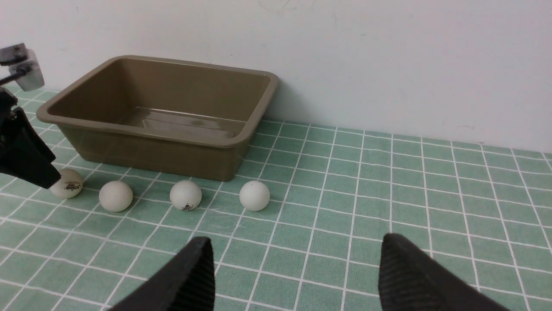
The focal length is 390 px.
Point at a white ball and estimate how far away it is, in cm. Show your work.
Pixel: (184, 195)
Endpoints: (169, 195), (201, 195)
Size in pixels = 201 - 169 = 32 px
Actual size ~ 4.0 cm
Depth = focal length * actual size / size in pixels = 390 * 4.0 / 32 = 48.8 cm
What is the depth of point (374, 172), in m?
0.598
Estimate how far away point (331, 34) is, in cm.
59.8
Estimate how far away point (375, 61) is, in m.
0.610
